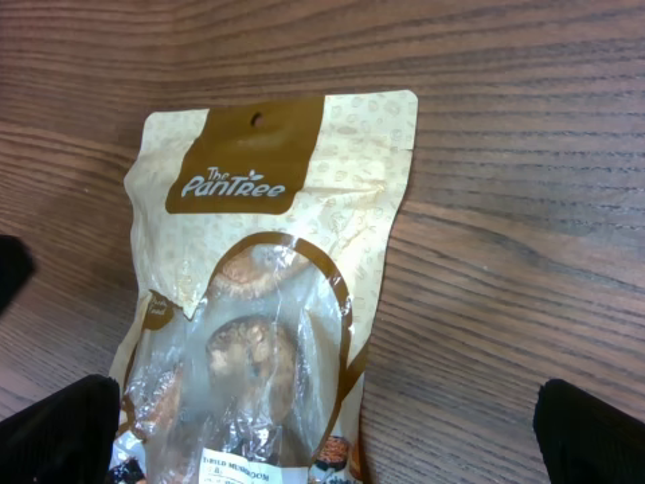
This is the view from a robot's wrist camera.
Input: depth from camera for pixel (235, 184)
Output: 20 centimetres
Input: Which is further off, pixel (83, 416) or pixel (215, 276)?
Output: Pixel (215, 276)
Input: In terms of depth, which comes first from the camera: pixel (67, 230) or pixel (413, 334)?
Output: Pixel (413, 334)
Input: Find the distance between pixel (425, 258) and pixel (67, 230).
Output: 22 centimetres
Input: How much distance separates the camera from pixel (444, 351)?
Output: 18 centimetres
